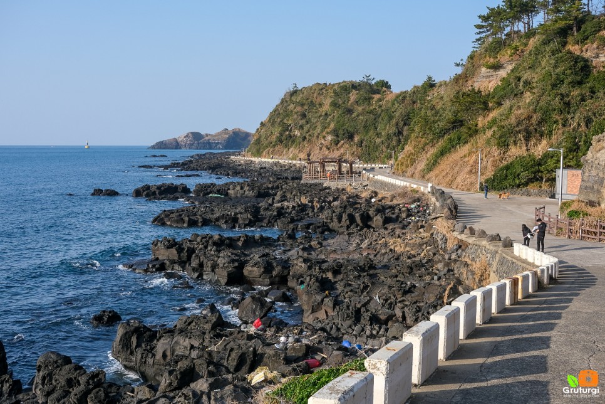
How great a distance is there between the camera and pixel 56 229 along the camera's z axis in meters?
45.2

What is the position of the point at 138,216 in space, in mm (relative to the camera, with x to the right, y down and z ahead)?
(-15712, 1412, 50781)

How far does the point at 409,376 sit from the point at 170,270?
2250 cm

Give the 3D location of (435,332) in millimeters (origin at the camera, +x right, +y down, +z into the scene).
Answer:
(2324, 2280, 9242)

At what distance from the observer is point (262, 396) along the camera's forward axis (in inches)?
365

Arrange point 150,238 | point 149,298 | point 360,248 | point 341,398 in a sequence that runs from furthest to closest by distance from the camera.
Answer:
point 150,238, point 360,248, point 149,298, point 341,398

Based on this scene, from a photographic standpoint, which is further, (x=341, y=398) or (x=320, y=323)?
(x=320, y=323)

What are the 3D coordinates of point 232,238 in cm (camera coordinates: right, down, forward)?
(-444, 231, 3338)

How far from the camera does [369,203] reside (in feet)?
151

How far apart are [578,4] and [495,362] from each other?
48.4 meters

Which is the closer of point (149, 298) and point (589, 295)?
point (589, 295)

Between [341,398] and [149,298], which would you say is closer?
[341,398]

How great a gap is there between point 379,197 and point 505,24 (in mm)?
29869

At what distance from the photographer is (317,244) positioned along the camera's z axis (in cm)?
3272

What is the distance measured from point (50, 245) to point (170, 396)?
1212 inches

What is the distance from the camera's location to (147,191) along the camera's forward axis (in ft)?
220

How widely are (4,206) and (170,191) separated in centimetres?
1907

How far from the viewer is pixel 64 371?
1422cm

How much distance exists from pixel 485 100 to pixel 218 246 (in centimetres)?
3367

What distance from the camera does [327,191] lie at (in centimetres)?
5941

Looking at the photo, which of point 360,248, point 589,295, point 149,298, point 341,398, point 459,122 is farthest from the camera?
point 459,122

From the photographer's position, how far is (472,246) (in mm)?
23797

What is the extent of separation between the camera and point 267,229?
41344 millimetres
